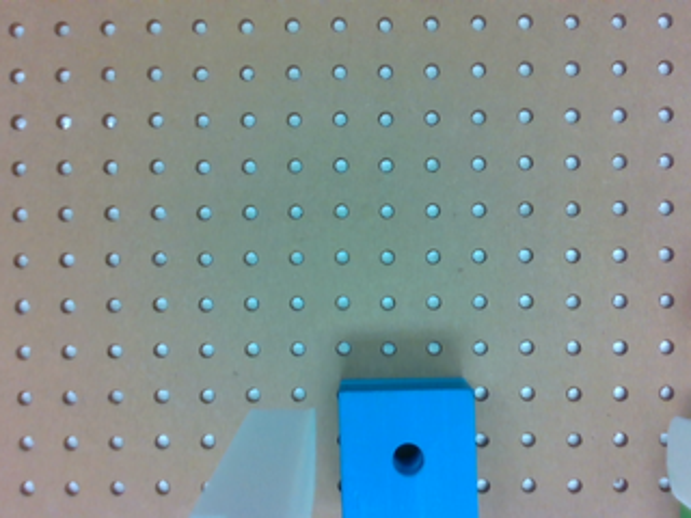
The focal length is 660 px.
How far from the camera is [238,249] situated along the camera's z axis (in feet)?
1.173

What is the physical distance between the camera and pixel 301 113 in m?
0.357

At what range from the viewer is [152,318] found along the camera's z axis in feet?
1.174

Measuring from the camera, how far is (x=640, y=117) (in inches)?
14.04

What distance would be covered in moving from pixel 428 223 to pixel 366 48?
0.100 m

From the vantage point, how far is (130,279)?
14.09 inches

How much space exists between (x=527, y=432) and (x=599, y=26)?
221mm

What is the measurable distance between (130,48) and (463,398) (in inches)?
9.92

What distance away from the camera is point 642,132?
14.04 inches

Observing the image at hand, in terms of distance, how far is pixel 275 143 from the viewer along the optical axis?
35.7 centimetres

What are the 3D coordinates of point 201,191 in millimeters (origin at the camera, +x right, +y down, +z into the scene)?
(-78, -36, 357)

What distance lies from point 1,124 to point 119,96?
0.065 meters

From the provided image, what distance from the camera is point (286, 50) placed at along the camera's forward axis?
1.170 feet

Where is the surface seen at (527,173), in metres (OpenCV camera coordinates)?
(0.097, -0.045, 0.357)

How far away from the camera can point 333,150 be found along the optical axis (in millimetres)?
357

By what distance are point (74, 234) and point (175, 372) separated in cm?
9.2

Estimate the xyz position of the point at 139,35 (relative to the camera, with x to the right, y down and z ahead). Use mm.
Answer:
(-111, -119, 357)

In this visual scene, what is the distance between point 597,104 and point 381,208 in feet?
0.418
